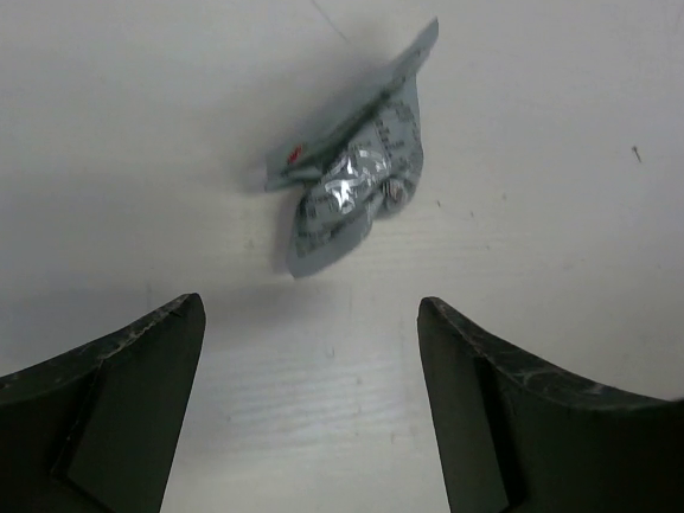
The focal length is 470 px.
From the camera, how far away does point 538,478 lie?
0.219 ft

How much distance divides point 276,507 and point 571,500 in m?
0.177

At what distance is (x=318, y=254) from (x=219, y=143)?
62 millimetres

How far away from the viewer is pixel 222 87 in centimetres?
19.4

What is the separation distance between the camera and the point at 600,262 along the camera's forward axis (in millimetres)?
257

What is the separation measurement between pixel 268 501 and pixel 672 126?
29.4cm

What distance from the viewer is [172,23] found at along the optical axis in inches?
7.38

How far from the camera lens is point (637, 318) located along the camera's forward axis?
0.871 ft

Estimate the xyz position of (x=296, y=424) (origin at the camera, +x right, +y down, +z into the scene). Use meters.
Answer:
(-0.020, 0.076, 0.209)

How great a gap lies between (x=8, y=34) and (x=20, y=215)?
0.225 ft

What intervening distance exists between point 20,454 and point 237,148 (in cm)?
15.4

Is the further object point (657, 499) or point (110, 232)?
point (110, 232)

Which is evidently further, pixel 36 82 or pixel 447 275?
pixel 447 275

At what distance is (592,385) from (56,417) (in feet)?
0.287

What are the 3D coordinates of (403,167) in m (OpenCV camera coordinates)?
(0.026, -0.037, 0.197)

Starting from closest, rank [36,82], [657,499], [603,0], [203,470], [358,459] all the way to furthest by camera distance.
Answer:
[657,499] → [36,82] → [203,470] → [358,459] → [603,0]

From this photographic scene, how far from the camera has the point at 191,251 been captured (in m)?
0.193

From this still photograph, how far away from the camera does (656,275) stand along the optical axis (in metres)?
0.269

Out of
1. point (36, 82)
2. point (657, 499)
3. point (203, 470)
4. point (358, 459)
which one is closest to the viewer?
point (657, 499)

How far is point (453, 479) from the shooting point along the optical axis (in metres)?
0.110

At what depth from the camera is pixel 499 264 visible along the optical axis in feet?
0.780

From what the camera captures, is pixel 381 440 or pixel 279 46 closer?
pixel 279 46

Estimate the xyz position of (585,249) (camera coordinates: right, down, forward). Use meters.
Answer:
(0.130, -0.004, 0.253)
